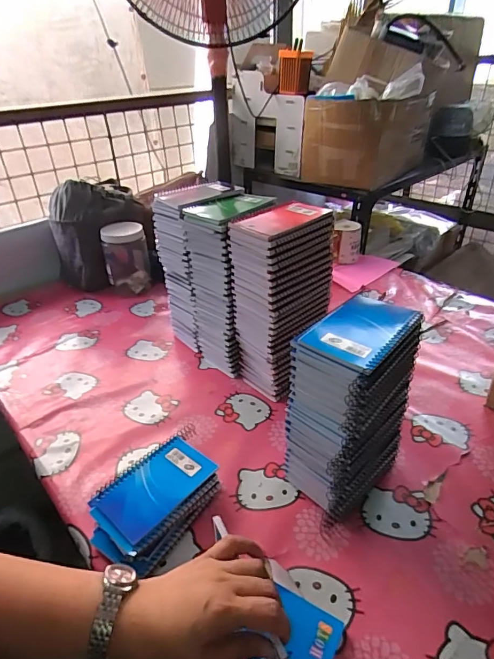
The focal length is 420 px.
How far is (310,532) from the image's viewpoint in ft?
1.632

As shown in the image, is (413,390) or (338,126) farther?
(338,126)

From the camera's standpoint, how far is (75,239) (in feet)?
3.112

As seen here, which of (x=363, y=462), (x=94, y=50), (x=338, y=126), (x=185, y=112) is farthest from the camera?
(x=94, y=50)

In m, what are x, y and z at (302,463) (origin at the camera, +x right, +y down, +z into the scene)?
(0.067, 0.163, 0.510)

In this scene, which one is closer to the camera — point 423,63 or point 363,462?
point 363,462

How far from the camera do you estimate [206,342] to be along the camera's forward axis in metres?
0.769

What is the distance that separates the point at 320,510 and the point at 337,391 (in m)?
0.181

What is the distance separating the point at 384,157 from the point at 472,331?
1.748 feet

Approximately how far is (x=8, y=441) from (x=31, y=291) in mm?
391

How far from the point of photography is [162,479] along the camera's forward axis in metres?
0.525

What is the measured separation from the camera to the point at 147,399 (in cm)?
70.2

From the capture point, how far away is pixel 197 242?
0.655m

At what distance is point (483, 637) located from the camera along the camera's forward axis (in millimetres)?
401

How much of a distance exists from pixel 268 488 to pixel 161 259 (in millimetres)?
443

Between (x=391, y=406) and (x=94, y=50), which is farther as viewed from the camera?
(x=94, y=50)

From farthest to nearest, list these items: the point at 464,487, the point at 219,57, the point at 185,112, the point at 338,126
the point at 185,112, the point at 338,126, the point at 219,57, the point at 464,487

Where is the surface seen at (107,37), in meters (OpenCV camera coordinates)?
(-0.574, -1.202, 1.714)

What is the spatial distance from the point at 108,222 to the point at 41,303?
0.823ft

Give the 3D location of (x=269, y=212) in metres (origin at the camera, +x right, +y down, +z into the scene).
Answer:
(0.033, -0.172, 0.618)

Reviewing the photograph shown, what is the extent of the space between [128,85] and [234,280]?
1661 mm

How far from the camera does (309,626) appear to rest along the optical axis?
404mm

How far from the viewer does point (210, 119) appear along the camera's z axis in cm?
123.3
